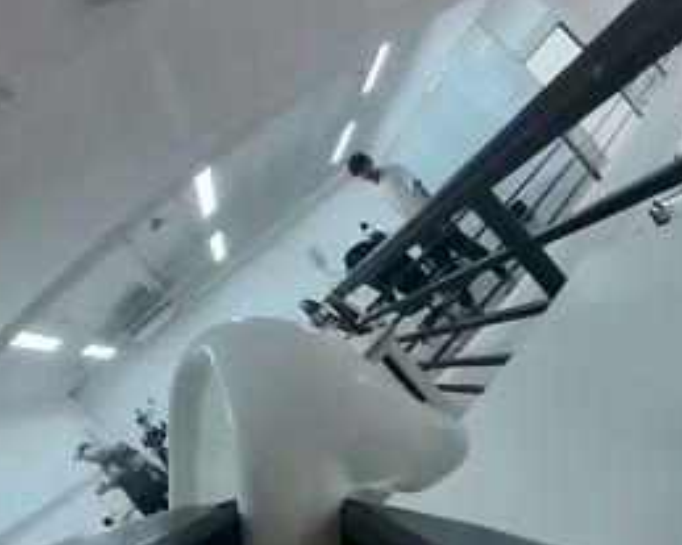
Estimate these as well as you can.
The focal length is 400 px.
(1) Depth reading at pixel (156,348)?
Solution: Roughly 527 cm.
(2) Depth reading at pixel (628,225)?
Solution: Roughly 285 cm.
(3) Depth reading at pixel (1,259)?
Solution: Roughly 191 cm.
